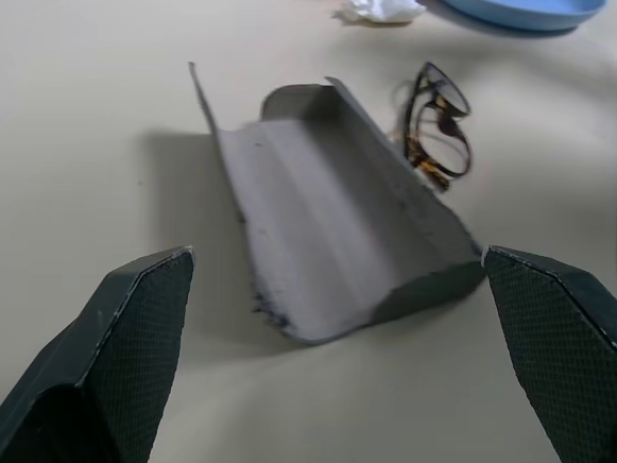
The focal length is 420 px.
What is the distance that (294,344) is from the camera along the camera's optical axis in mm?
166

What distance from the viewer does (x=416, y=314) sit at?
18.3 cm

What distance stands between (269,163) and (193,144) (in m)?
0.048

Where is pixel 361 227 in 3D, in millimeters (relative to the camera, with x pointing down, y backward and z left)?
(-2, -215, -27)

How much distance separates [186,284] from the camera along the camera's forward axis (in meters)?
0.098

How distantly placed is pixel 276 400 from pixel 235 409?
0.58 inches

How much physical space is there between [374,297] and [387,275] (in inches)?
0.58

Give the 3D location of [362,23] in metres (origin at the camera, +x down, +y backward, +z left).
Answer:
(-0.198, -0.397, -0.052)

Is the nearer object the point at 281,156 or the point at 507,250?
the point at 507,250

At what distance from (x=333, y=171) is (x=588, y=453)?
0.190 m

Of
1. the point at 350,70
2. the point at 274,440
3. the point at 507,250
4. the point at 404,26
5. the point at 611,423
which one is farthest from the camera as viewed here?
the point at 404,26

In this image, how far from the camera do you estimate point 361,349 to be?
0.168 metres

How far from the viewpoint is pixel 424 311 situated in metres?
0.184

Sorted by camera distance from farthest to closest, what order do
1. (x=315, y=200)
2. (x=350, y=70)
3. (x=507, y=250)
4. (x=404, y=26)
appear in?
(x=404, y=26)
(x=350, y=70)
(x=315, y=200)
(x=507, y=250)

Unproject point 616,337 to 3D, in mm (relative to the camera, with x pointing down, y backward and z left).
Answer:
(16, -63, -46)

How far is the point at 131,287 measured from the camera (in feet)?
0.232

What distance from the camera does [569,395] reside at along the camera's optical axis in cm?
7.1

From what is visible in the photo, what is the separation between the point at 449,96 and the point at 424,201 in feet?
0.504

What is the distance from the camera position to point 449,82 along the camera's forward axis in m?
0.325

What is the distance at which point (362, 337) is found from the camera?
0.172m

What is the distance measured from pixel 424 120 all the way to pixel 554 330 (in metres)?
0.238

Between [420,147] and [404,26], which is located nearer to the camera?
[420,147]
